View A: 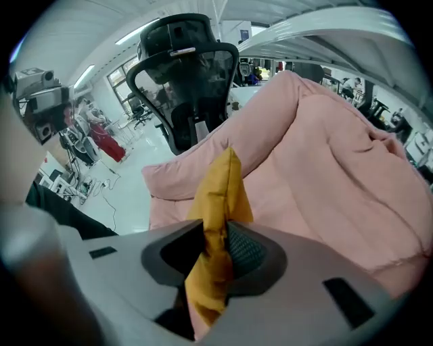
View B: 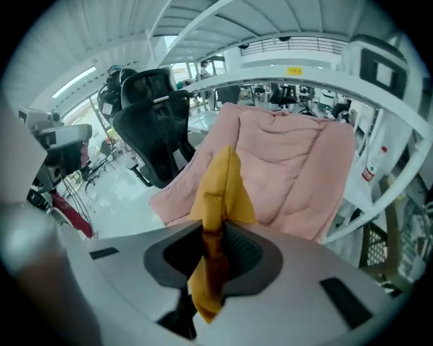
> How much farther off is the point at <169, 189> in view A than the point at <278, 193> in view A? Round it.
16 cm
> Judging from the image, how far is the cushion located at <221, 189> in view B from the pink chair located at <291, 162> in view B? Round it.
41 cm
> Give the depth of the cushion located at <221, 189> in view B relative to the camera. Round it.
11 cm
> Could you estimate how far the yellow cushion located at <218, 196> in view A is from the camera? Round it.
10 cm
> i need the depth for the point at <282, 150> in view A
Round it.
24 cm
